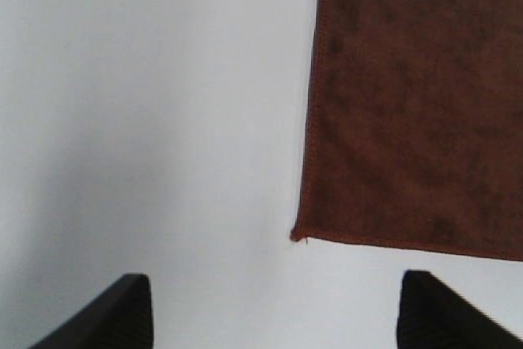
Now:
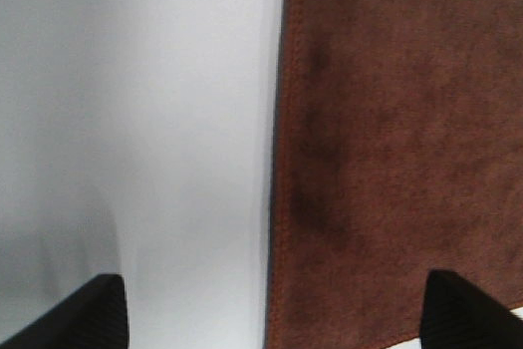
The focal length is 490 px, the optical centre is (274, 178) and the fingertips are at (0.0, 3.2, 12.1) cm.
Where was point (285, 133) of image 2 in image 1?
[316, 81]
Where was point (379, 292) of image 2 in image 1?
[377, 202]
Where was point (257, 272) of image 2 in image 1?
[296, 158]
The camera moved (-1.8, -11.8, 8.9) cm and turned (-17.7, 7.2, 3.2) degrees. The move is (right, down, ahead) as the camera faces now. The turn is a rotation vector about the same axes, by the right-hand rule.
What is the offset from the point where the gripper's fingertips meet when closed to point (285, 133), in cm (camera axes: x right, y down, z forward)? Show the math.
In image 1: (316, 81)
Lens distortion: small
With the camera's turn undone = (316, 81) rotated by (17.7, -7.2, -3.2) degrees = (244, -93)
Disparity in y = -93 - 133 = -226 px
Pixels from centre = -93 - 178 = -271 px
Depth = (focal length * move down - pixels from centre * move ahead) / disparity = (490 * (-11.8) - (-271) * 8.9) / (-226) = (-5782 - (-2411.9)) / (-226) = -3370.1 / (-226) = 14.9 cm
Right of the camera = (x - centre x) * depth / focal length = (285 - 274) * 14.9 / 490 = 0.3 cm
Down from the camera = (y - centre y) * depth / focal length = (133 - 178) * 14.9 / 490 = -1.4 cm
Offset = (right, down, depth) - fingertips = (0.3, -1.4, 14.9) - (0.0, 3.2, 12.1) = (0.3, -4.6, 2.8) cm
Between the fingers? no
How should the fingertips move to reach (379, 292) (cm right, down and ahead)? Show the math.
In image 1: (377, 202)
Lens distortion: small
With the camera's turn undone = (377, 202) rotated by (17.7, -7.2, -3.2) degrees = (313, 44)
Disparity in y = 44 - 292 = -248 px
Pixels from centre = 44 - 178 = -134 px
Depth = (focal length * move down - pixels from centre * move ahead) / disparity = (490 * (-11.8) - (-134) * 8.9) / (-248) = (-5782 - (-1192.6)) / (-248) = -4589.4 / (-248) = 18.5 cm
Right of the camera = (x - centre x) * depth / focal length = (379 - 274) * 18.5 / 490 = 4.0 cm
Down from the camera = (y - centre y) * depth / focal length = (292 - 178) * 18.5 / 490 = 4.3 cm
Offset = (right, down, depth) - fingertips = (4.0, 4.3, 18.5) - (0.0, 3.2, 12.1) = (4.0, 1.1, 6.4) cm
Between the fingers? no
